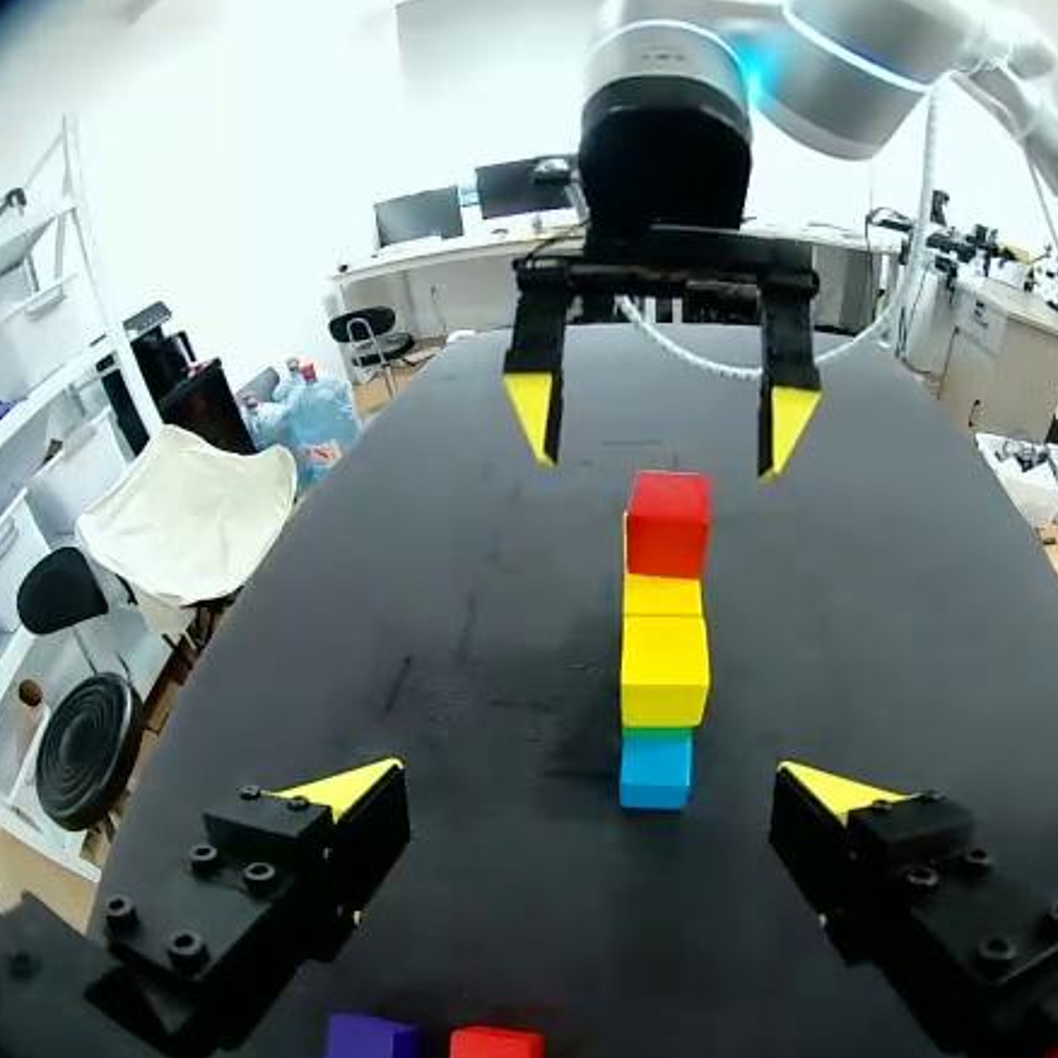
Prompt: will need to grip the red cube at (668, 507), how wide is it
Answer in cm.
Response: About 3.0 cm.

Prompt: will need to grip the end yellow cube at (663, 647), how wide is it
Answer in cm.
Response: About 3.0 cm.

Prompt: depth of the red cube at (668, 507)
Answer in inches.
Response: I'd estimate 7.4 in.

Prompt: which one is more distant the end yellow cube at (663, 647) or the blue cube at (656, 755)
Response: The blue cube is deeper.

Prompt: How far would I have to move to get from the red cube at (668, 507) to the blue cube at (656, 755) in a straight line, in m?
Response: approx 0.105 m

